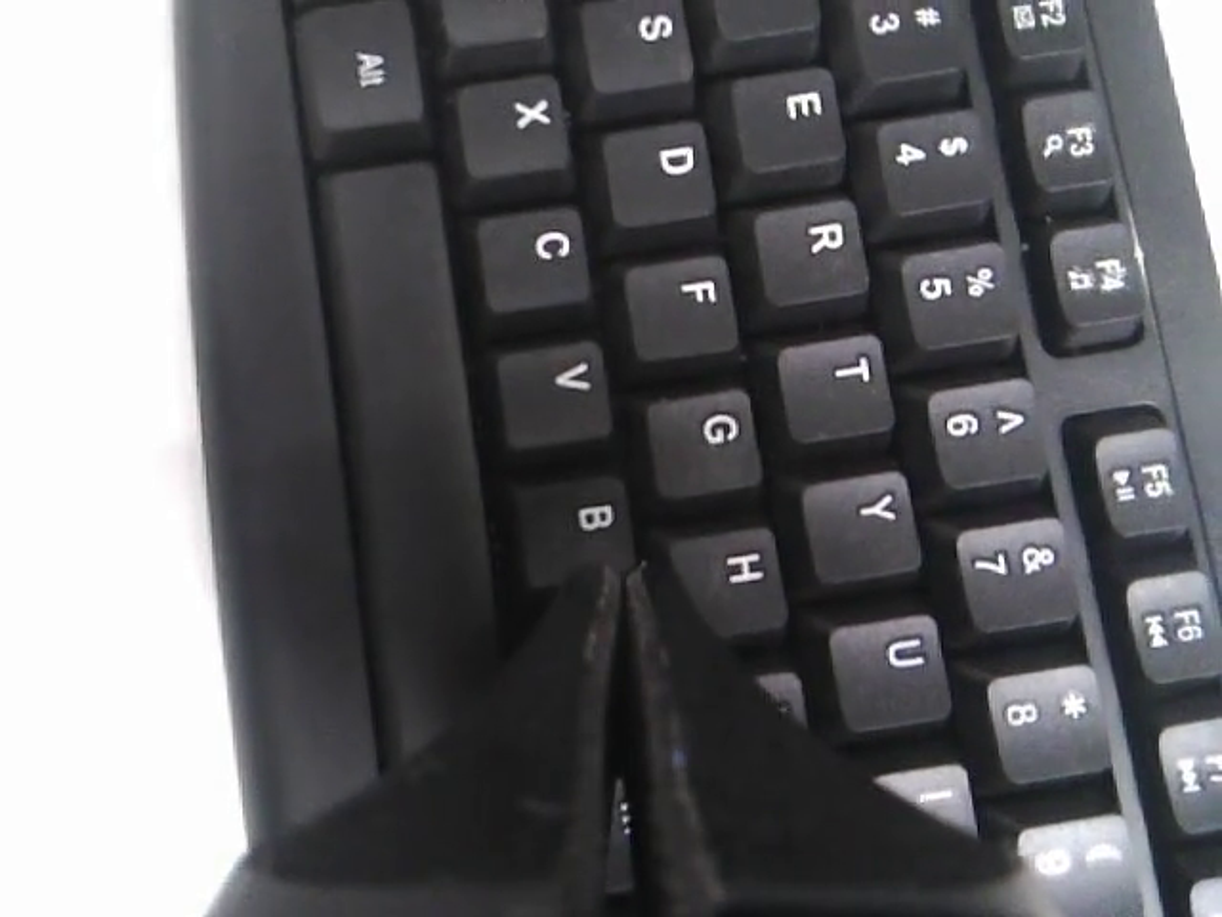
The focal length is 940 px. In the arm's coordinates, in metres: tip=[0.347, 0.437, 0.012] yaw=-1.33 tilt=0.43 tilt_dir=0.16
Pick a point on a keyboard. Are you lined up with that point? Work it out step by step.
Keyboard: pixel (808, 306)
Spot straight below the gripper: (619, 678)
Gap right in the image ≈ 0.025 m
Gap up in the image ≈ 0.051 m
Image right, in the arm's axes = (cos(yaw), sin(yaw)) = (cos(-1.33), sin(-1.33)) = (0.238, -0.971)
Image up, in the arm's axes = (-sin(yaw), cos(yaw)) = (0.971, 0.238)
Move = gap right × image right + gap up × image up = 0.025 × (0.238, -0.971) + 0.051 × (0.971, 0.238) = (0.055, -0.012) m
Target = tip + move = (0.347, 0.437) + (0.055, -0.012) = (0.402, 0.425) m
Distance to move = √(0.055² + (-0.012)²) = 0.056 m
Lined up (within 0.02 m)? 0.056 ≥ 0.02, so no
